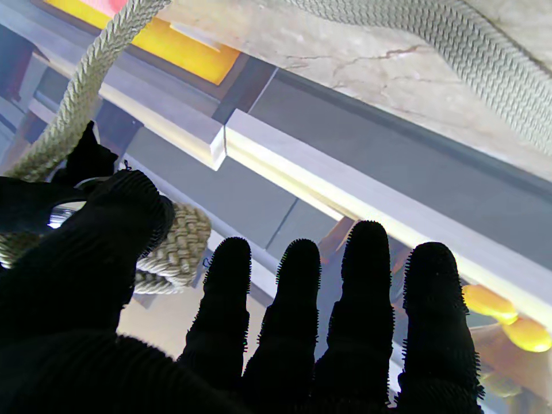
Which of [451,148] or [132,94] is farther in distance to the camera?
[132,94]

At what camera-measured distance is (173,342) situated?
0.444 metres

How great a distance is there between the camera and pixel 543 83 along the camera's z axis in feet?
0.670

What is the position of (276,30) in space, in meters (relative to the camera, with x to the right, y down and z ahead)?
(0.001, -0.197, 0.358)

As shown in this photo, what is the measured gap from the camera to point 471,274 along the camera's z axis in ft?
1.149

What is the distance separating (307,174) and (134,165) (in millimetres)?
303

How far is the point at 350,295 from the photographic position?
11.3 centimetres

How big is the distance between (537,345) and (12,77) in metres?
1.039

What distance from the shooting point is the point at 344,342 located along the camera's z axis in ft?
0.343

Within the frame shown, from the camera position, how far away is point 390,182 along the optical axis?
40.1 cm

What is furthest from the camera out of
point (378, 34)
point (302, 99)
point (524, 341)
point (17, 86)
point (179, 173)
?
point (17, 86)

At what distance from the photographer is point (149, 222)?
0.081m

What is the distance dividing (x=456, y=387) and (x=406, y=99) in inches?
12.76

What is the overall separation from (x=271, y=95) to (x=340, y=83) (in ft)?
0.380

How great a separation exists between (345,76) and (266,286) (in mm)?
281

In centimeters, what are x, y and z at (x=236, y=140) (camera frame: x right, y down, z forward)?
(-6.1, -10.1, 48.3)

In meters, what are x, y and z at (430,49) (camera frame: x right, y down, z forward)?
(0.116, -0.117, 0.241)

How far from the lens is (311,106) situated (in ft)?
1.507

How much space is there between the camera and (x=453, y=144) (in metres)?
0.386

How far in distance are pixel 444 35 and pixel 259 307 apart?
1.136 feet

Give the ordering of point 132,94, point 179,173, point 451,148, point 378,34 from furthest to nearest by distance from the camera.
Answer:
point 132,94
point 179,173
point 451,148
point 378,34

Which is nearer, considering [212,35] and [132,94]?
[212,35]

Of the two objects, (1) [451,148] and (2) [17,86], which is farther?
(2) [17,86]
